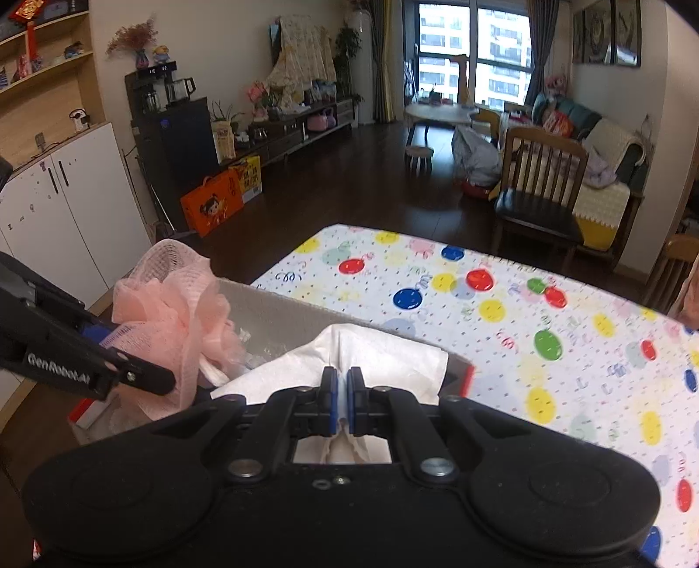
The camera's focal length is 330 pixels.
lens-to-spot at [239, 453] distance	0.06 m
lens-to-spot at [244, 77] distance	2.39 m
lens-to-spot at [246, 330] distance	0.35 m
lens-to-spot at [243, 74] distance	2.37 m
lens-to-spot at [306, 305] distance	0.28 m
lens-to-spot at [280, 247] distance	1.90 m
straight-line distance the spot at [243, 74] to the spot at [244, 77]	0.03 m
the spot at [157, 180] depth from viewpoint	1.83 m
